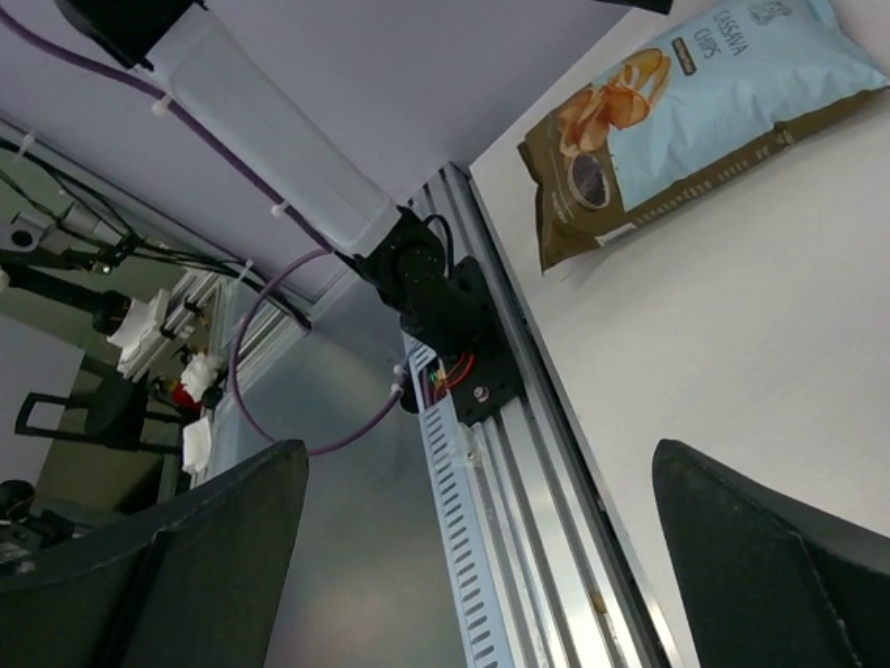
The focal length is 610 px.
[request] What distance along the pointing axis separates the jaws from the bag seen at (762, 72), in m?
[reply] 0.332 m
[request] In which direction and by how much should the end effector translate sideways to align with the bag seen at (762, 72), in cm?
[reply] right: 18.9 cm
